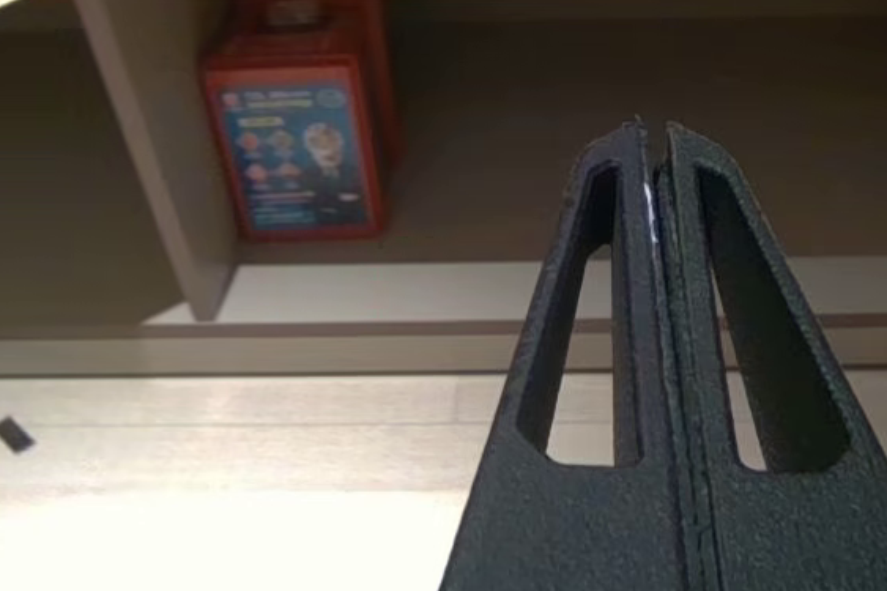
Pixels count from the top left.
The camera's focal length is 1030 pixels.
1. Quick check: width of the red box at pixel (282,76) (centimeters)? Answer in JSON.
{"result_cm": 14.1}
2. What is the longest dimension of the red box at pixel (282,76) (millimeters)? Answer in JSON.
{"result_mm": 199}
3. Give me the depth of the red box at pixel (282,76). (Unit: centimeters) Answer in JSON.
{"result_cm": 87.0}
